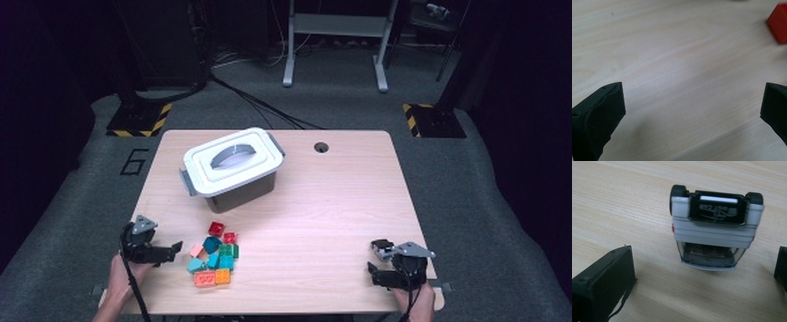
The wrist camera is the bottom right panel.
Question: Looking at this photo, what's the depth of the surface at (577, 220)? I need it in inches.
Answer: 5.0 inches

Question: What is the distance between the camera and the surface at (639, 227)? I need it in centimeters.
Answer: 11.9 centimeters

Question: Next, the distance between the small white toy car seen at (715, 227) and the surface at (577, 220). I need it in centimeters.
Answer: 12.0 centimeters

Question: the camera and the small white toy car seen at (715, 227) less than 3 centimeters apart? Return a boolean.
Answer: false

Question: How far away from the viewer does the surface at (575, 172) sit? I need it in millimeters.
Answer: 155 millimeters

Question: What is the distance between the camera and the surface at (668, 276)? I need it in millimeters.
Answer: 99 millimeters

